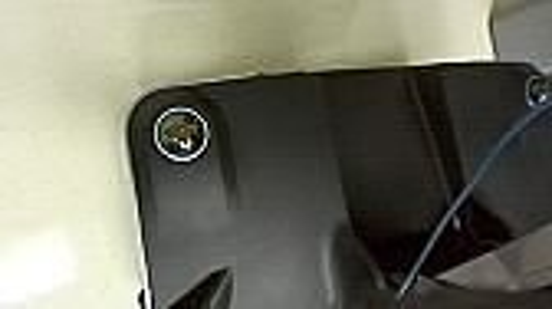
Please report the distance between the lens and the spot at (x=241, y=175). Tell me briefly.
It's roughly 315mm from the lens.
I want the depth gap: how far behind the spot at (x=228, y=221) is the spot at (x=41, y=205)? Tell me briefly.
My estimate is 194mm.
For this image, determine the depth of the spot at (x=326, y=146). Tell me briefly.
I'd say 345mm.
